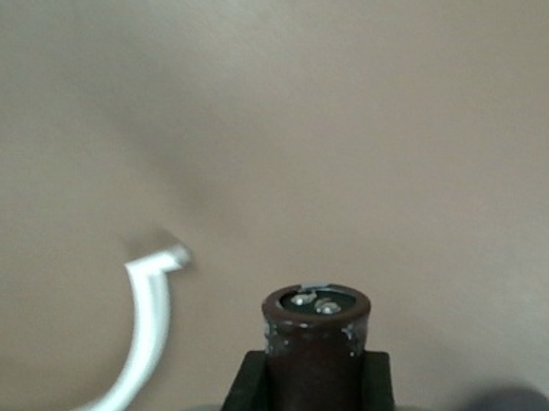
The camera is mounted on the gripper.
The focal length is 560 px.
- Give me the range from the camera to the dark brown cylindrical capacitor at pixel (314,404). [cm] Just the number.
= 15
- Estimate depth: the spot at pixel (37,39). [cm] Just the number.
= 33
- Please tell me the depth of the spot at pixel (30,146) as seen from the camera. [cm] Just the number.
= 34
